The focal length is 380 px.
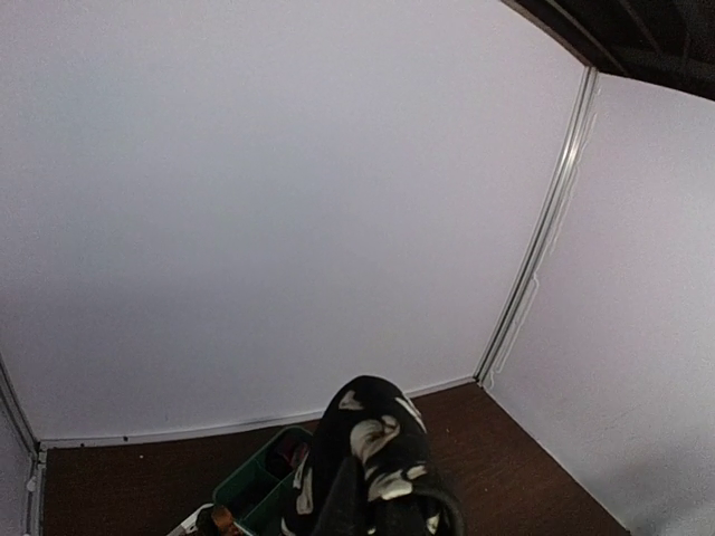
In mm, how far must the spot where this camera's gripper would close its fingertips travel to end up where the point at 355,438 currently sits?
11

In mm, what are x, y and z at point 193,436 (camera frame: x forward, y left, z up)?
(674, 357, -323)

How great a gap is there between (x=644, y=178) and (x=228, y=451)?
3.545 feet

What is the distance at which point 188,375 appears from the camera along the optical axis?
2.084 feet

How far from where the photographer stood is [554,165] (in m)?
0.86

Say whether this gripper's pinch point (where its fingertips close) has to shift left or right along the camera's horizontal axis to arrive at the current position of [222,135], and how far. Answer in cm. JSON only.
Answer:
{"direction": "left", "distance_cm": 21.1}

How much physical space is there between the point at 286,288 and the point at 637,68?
12.273ft

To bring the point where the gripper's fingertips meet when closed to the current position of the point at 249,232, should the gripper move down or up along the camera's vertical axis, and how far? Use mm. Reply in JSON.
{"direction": "up", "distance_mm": 128}

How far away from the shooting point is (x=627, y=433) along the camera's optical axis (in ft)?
2.32

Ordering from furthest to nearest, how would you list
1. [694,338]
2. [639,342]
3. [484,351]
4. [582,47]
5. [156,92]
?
[582,47] → [484,351] → [639,342] → [694,338] → [156,92]

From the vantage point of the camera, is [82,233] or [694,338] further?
[694,338]

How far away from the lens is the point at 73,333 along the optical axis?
1.601 ft

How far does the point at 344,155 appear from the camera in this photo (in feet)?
1.97

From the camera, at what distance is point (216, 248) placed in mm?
565

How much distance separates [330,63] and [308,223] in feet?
0.88

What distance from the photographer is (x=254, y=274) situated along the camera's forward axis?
618 millimetres

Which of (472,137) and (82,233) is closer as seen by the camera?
(82,233)

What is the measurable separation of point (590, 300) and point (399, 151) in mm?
596

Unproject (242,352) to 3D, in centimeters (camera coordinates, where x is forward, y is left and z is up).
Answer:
(67.3, 23.4, -13.7)

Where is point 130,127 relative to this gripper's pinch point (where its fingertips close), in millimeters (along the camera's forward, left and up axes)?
(326, 328, 262)

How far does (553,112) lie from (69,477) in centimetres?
129.7

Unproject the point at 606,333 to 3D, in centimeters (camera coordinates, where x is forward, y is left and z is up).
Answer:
(77.9, -57.8, -13.0)

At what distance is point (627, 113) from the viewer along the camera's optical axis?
0.69m

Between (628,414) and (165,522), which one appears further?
(628,414)

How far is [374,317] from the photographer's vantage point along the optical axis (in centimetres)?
79.2

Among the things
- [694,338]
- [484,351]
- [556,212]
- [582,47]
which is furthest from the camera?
[582,47]

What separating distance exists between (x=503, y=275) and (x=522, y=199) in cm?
20.9
